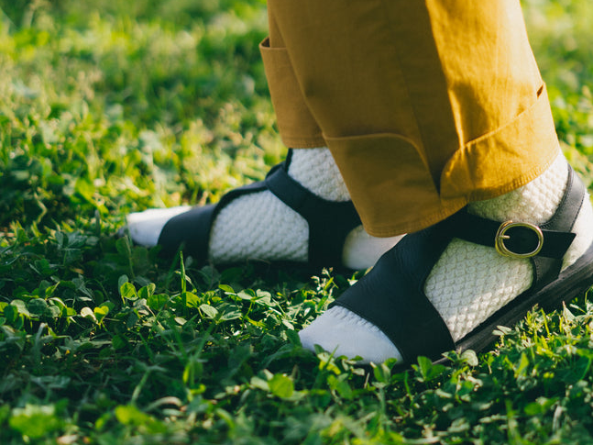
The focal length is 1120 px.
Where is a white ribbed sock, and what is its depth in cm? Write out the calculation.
Position in the image: (464, 275)
Endpoints: (309, 348), (587, 196)
Size in the image = sqrt((587 - 309)^2 + (348 - 196)^2) = 317 px
Physical size: about 23.1 cm
Depth = focal length * physical size / size in the image = 1120 * 23.1 / 317 = 81.6 cm
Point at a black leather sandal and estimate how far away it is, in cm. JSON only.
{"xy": [508, 239], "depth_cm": 80.4}
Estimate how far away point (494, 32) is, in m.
0.717
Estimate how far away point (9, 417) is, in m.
0.731
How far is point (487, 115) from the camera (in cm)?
72.9
